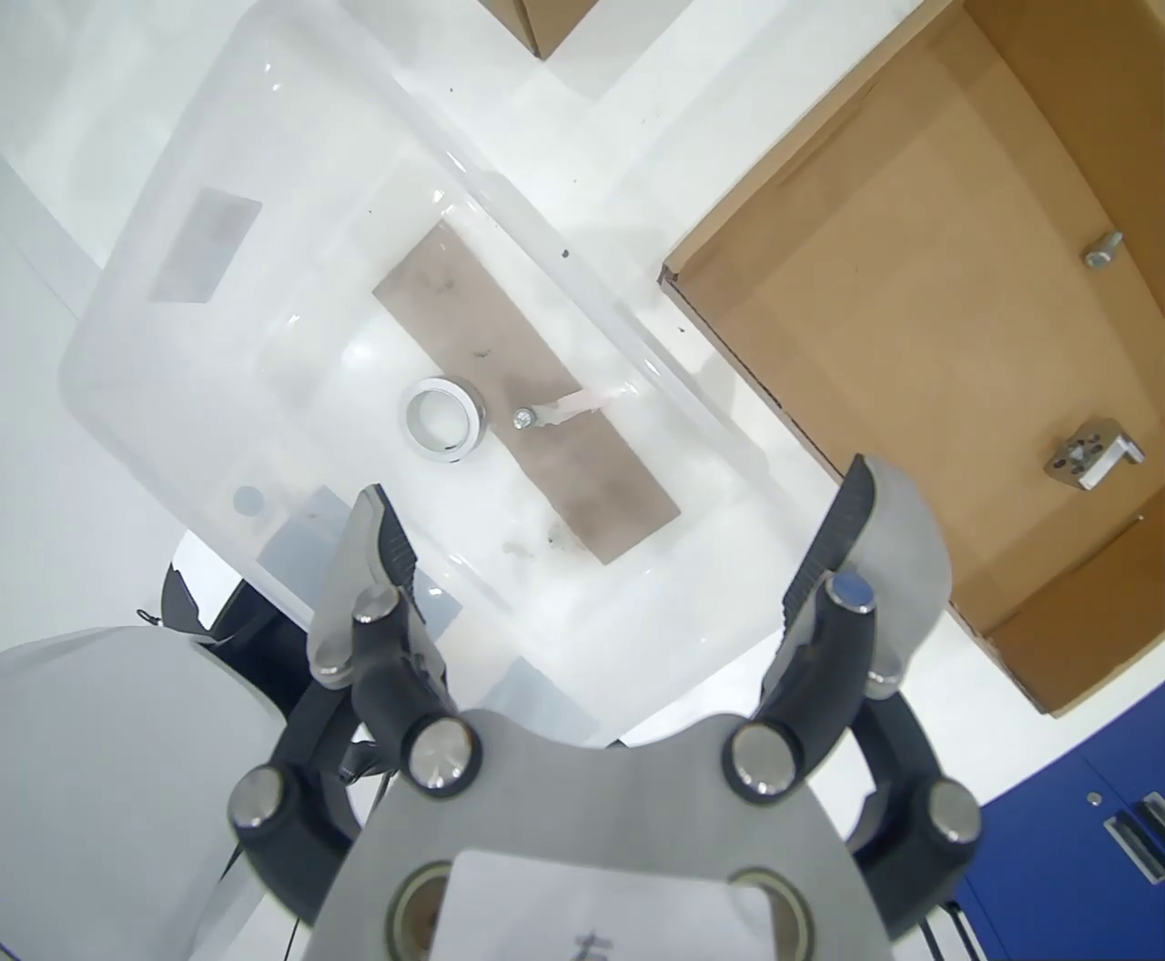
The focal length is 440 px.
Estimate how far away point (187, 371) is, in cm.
21.6
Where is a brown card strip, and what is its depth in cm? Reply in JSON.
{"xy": [582, 474], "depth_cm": 26.9}
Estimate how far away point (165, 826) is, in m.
0.205
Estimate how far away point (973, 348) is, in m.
0.233
